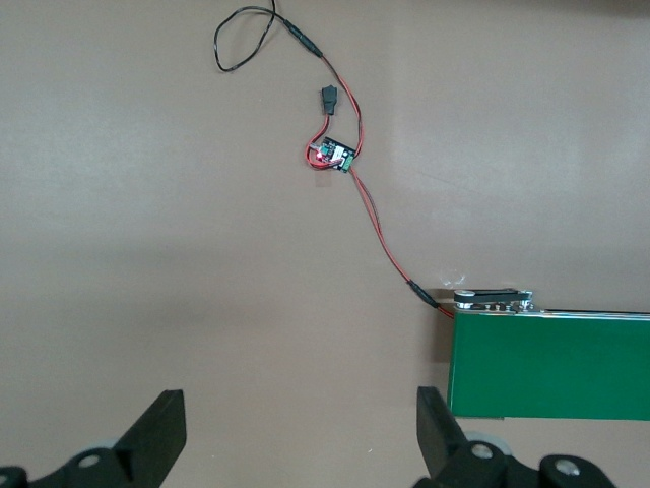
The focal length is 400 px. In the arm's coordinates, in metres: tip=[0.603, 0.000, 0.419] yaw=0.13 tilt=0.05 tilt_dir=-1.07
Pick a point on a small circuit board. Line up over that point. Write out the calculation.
Small circuit board: pixel (332, 153)
Going straight down, the gripper lands at: (316, 252)
Offset right in the image ≈ 0.025 m
Offset up in the image ≈ 0.145 m
Image right, in the arm's axes = (cos(yaw), sin(yaw)) = (cos(0.13), sin(0.13)) = (0.992, 0.130)
Image up, in the arm's axes = (-sin(yaw), cos(yaw)) = (-0.130, 0.992)
Move = offset right × image right + offset up × image up = 0.025 × (0.992, 0.130) + 0.145 × (-0.130, 0.992) = (0.006, 0.147) m
Target = tip + move = (0.603, 0.000) + (0.006, 0.147) = (0.609, 0.147) m
Length of the move = √(0.006² + 0.147²) = 0.147 m
Lined up already (within 0.02 m)? 0.147 ≥ 0.02, so no
